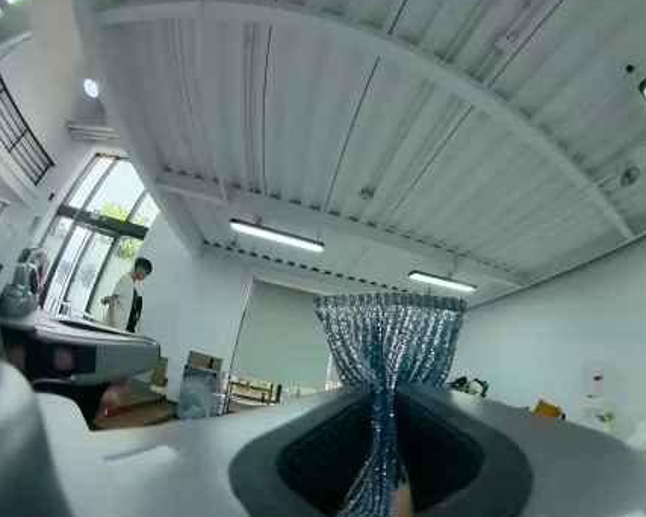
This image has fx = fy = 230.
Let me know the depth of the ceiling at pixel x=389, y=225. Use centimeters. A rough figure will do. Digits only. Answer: 261
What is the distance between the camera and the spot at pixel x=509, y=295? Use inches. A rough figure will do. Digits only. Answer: 123
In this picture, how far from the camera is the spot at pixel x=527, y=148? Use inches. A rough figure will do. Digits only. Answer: 48
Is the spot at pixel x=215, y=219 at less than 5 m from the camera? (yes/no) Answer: Yes
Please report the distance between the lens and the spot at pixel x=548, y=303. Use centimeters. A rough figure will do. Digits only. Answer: 228
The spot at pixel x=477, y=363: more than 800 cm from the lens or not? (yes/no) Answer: No
